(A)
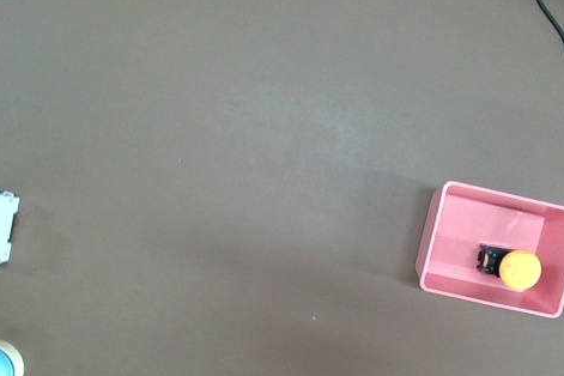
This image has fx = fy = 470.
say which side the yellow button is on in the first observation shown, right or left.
right
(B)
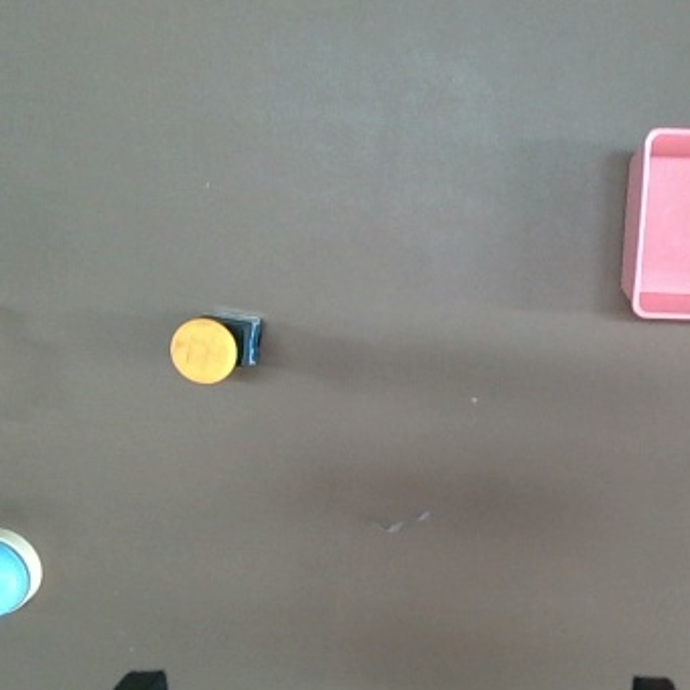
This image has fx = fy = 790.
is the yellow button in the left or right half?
left
